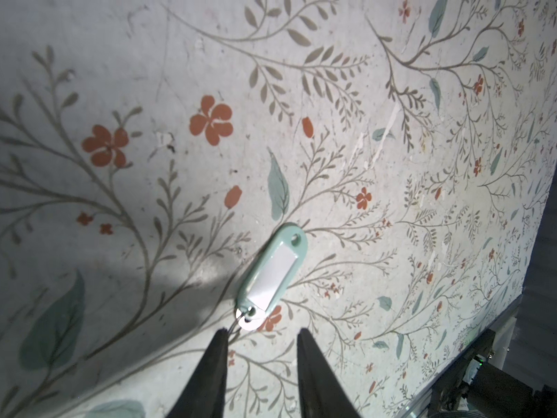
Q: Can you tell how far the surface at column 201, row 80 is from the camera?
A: about 3.3 inches
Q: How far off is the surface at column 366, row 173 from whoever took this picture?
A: about 5.9 inches
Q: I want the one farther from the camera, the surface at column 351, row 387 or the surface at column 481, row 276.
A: the surface at column 481, row 276
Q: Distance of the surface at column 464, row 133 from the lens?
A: about 8.6 inches
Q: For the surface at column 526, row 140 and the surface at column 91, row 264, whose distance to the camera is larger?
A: the surface at column 526, row 140
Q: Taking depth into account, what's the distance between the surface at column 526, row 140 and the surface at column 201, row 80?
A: about 16.9 inches
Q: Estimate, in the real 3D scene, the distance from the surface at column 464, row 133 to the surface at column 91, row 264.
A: about 10.9 inches
